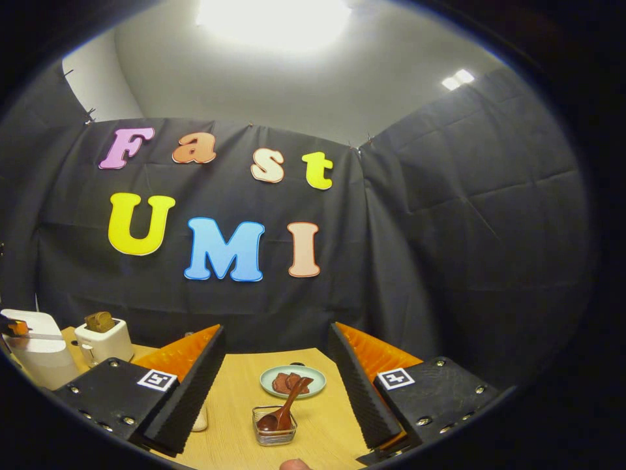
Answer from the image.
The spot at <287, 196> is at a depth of 42.7 in.
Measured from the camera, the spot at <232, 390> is 15.8 in away.
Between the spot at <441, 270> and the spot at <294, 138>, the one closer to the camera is the spot at <441, 270>.
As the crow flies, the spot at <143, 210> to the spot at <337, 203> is 40.4 in.
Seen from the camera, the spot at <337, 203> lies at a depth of 47.2 in.
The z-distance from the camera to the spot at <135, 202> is 27.1 in.
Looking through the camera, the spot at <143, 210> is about 27.8 in away.
